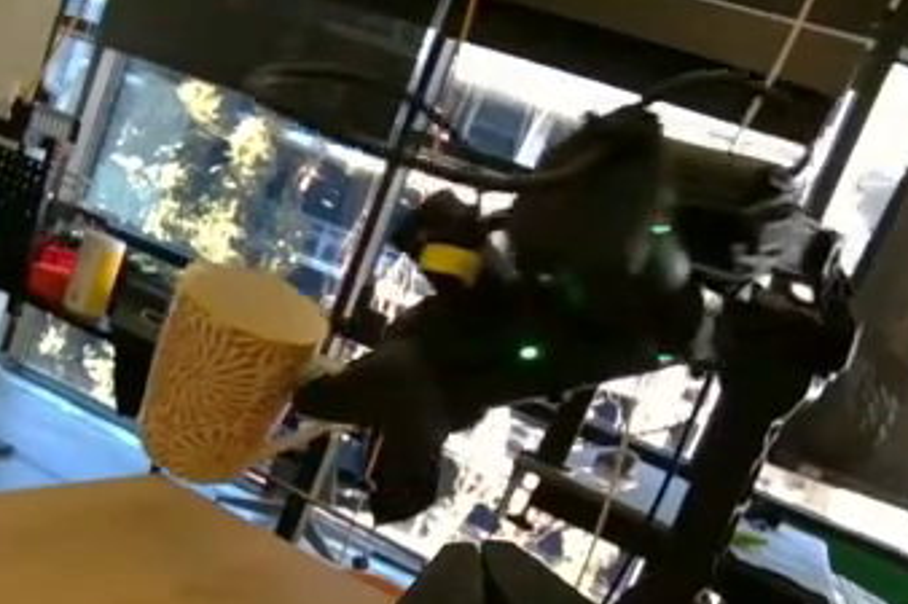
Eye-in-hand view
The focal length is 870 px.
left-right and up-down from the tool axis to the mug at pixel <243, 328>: 8.7 cm left; 5.0 cm down
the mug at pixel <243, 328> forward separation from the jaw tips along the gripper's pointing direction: 33.3 cm
